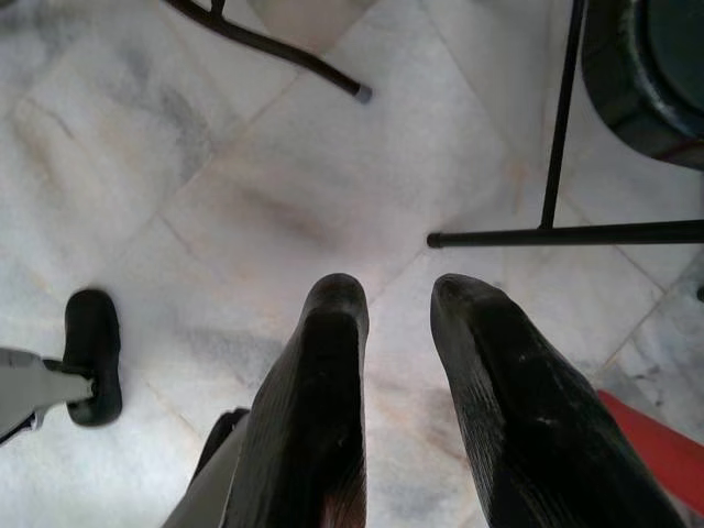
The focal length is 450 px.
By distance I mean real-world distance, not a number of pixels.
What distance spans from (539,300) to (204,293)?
50.4 cm

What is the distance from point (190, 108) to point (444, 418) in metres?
0.600

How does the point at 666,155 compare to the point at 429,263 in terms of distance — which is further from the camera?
the point at 429,263

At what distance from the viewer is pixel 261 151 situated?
2.175 ft

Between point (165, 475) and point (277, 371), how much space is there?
68.2 centimetres

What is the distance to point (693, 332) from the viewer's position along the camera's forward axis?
69.4 centimetres

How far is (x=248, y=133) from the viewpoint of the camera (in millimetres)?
664

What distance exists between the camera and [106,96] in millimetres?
664

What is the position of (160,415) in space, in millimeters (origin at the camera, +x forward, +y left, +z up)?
(643, 280, -227)

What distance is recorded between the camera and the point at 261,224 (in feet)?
2.159

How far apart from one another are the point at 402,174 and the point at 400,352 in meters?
0.266

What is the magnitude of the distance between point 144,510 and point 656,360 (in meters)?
0.801

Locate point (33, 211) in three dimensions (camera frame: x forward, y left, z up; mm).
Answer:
(654, 473, 70)

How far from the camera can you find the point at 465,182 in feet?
2.202

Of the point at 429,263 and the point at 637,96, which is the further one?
the point at 429,263

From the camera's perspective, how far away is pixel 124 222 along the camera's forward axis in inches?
25.77

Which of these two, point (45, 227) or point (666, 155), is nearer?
point (666, 155)

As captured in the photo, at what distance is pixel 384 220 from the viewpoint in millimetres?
664

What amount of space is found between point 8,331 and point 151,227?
10.10 inches

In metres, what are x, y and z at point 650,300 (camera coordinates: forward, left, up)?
(0.691, -0.466, -0.065)

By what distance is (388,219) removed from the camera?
2.180 feet
